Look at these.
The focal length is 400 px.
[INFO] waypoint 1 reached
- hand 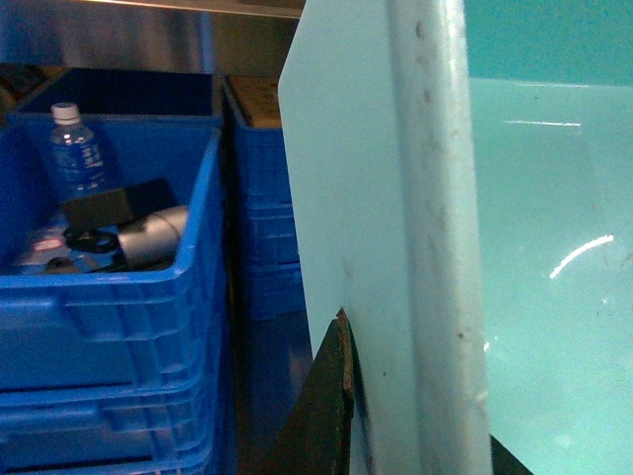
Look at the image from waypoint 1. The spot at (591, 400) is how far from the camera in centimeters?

17.1

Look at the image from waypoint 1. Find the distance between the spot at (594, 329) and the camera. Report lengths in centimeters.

17.8

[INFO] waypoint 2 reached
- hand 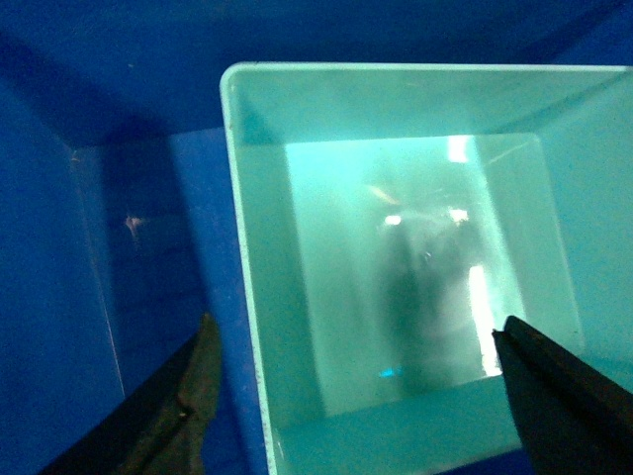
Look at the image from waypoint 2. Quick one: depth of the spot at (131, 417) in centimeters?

6.8

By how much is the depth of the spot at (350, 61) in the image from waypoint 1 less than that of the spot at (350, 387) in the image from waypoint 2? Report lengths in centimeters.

24.0

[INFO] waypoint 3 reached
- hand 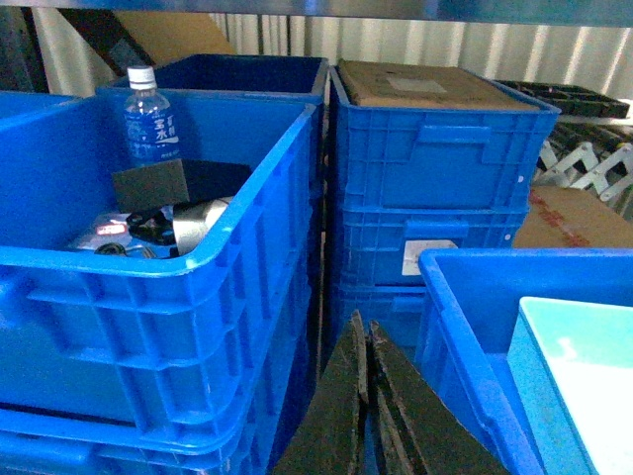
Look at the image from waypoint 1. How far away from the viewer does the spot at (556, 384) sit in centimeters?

17.0

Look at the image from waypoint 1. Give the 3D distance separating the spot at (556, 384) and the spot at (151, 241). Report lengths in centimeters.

57.8

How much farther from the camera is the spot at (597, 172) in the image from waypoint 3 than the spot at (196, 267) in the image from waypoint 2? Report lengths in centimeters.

75.7

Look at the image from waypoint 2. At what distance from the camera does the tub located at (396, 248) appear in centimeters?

34.4

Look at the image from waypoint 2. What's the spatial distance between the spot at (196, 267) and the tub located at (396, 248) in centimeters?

16.5

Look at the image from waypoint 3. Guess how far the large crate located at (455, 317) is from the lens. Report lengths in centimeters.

37.5

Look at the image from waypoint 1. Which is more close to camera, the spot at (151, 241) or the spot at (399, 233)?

spot at (399, 233)

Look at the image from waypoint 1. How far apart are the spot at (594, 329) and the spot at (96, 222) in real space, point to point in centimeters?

60.6

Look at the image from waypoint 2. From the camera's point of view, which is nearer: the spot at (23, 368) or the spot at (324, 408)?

spot at (23, 368)

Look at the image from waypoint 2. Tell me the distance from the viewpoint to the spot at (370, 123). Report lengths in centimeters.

30.8

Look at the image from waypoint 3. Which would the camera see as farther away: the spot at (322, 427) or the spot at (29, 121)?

spot at (29, 121)

